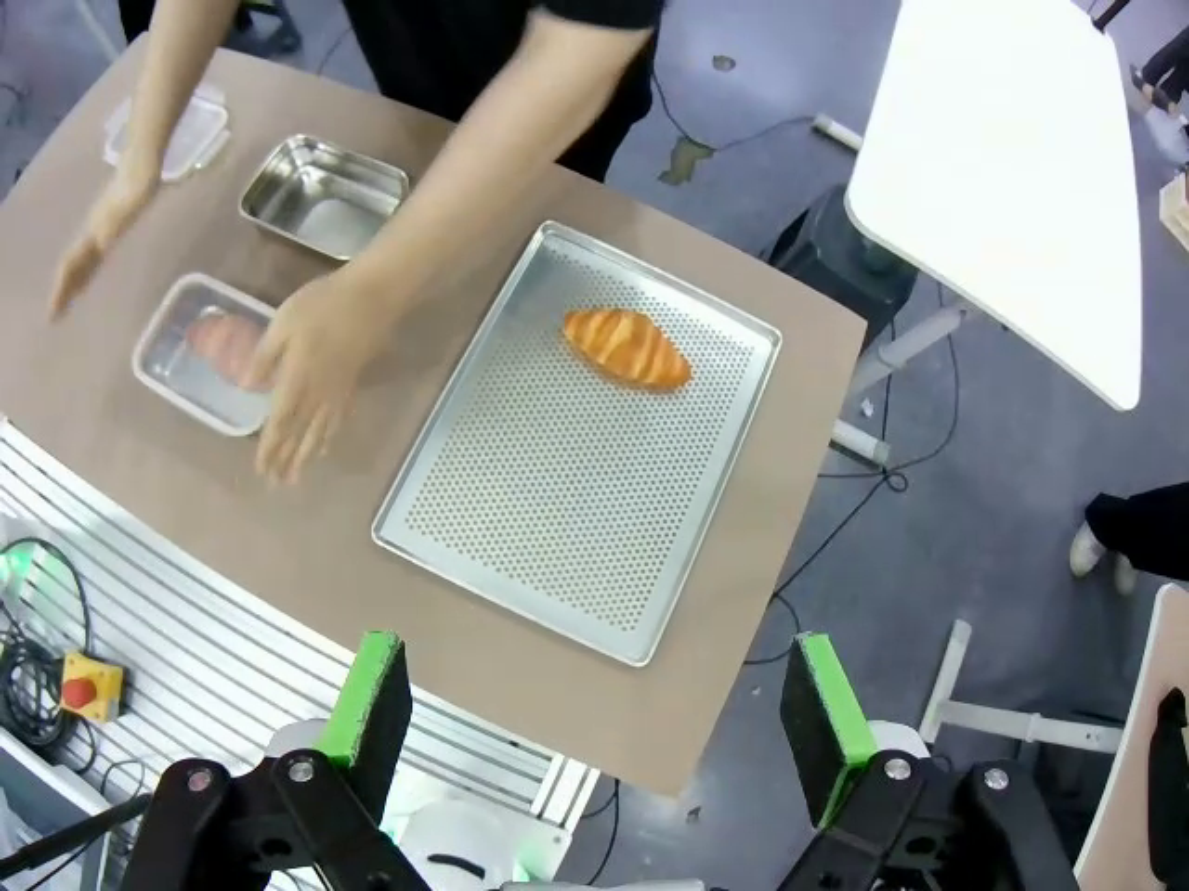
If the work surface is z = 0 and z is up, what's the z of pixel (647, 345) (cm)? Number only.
4.6
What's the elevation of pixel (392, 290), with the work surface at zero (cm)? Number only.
17.3
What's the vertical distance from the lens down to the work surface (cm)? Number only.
67.8
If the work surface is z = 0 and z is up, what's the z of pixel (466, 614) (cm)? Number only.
0.0
